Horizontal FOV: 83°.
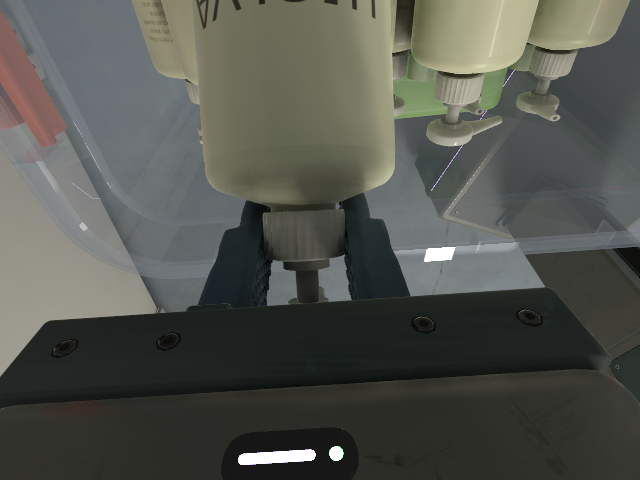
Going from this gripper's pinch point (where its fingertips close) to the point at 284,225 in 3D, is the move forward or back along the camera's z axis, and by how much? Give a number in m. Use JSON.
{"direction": "back", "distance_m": 0.045}

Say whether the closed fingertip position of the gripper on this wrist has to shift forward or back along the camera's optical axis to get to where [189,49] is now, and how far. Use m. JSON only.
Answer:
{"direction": "forward", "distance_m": 0.032}

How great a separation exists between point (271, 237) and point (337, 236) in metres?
0.022

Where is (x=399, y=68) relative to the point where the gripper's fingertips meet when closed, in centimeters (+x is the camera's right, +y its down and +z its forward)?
(6.5, -11.4, 10.6)

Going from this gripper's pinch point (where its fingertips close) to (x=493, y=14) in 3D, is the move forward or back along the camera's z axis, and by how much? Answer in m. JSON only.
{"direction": "forward", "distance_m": 0.020}

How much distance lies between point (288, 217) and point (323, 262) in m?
0.021

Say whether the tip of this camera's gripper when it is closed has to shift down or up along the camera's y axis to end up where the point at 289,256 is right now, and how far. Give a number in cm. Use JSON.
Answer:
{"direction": "down", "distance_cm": 1.9}

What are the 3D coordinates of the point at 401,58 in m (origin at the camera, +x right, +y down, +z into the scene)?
(0.060, -0.133, 0.265)

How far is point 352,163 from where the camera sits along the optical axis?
0.333 feet

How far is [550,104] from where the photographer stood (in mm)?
293

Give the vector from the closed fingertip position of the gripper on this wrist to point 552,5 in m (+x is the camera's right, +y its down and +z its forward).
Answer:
(0.160, -0.142, 0.077)

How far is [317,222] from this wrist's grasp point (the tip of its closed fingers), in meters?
0.046

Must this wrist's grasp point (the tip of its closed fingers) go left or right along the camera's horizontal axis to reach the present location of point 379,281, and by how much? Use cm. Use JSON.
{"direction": "right", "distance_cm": 2.3}

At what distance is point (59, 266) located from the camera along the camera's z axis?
80.9 centimetres

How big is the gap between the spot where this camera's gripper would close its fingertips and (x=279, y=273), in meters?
1.063

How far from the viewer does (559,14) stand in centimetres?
24.0

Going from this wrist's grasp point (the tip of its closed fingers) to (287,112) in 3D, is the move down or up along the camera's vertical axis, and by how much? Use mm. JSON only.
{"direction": "up", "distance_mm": 20}

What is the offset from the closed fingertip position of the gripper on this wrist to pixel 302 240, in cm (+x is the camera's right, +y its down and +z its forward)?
(0.0, 1.4, -4.6)

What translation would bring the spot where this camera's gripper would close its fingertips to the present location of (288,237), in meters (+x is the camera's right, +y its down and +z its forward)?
(-0.004, 0.013, -0.045)

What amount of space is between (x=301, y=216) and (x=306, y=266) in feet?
0.060
